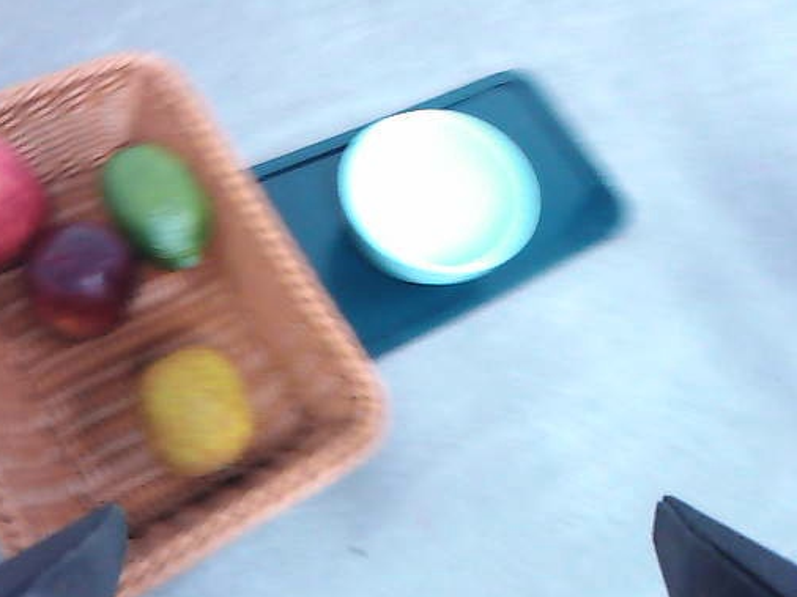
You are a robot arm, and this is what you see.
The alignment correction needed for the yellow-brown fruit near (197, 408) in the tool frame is 103 mm to the left and 89 mm down.
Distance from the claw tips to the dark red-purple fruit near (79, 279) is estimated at 312 mm.
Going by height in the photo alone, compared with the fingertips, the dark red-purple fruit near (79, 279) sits higher.
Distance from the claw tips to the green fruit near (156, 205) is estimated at 334 mm.
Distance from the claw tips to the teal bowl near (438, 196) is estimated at 408 mm.
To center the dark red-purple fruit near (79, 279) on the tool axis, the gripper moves 167 mm to the left and 27 mm down.
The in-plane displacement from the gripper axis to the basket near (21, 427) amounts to 201 mm to the left and 104 mm down.
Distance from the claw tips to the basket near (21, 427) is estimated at 331 mm.
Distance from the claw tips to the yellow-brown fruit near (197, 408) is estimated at 271 mm.
